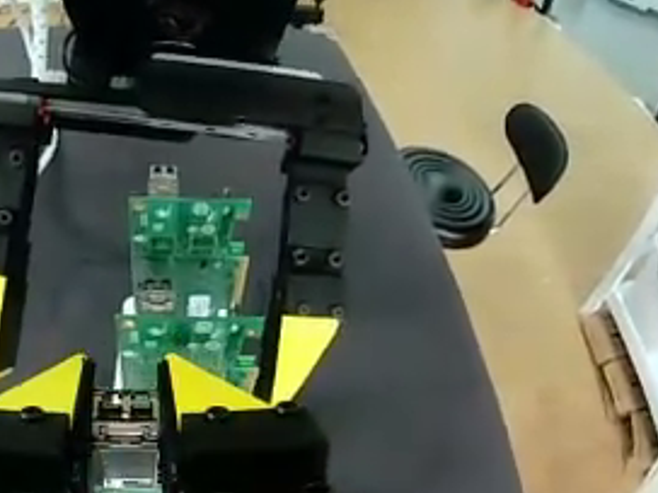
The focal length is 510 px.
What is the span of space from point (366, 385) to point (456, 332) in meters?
0.10

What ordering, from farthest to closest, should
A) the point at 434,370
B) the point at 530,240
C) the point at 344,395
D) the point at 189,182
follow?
the point at 530,240
the point at 189,182
the point at 434,370
the point at 344,395

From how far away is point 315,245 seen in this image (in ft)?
0.56

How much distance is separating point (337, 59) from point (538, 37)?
3.10 m

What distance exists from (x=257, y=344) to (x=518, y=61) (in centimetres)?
301.8

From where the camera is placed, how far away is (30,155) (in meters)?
0.15

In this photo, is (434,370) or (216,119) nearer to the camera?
(216,119)

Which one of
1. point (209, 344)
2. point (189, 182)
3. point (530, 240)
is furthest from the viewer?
point (530, 240)

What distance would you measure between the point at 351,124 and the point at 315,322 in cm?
6.6

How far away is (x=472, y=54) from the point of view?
269.8cm

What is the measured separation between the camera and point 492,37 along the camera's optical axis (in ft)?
9.69

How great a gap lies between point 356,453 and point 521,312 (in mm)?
1275

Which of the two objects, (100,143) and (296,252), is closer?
(296,252)

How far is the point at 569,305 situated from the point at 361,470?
4.720ft

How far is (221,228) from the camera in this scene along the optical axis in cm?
27.4

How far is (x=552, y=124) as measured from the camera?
43.09 inches

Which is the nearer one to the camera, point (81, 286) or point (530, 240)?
point (81, 286)

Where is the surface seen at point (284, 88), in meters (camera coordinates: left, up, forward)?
(0.013, 0.052, 0.163)

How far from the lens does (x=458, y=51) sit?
2670 millimetres

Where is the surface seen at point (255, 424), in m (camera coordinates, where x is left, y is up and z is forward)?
(0.011, -0.032, 0.088)

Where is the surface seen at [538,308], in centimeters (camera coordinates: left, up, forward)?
(-67.0, -20.3, 150.4)

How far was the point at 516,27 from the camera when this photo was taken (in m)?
3.22

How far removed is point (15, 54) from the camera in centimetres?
58.3
